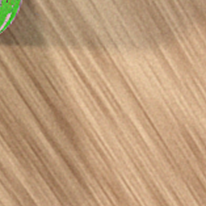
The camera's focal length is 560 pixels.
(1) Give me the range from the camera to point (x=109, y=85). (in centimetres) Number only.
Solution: 32.4
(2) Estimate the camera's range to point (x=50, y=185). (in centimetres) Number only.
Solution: 33.3
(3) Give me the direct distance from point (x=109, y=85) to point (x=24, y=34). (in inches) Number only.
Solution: 2.2
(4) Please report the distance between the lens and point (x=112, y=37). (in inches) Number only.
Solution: 12.5
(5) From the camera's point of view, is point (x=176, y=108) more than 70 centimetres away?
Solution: Nope
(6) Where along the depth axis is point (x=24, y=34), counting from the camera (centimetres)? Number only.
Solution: 31.5
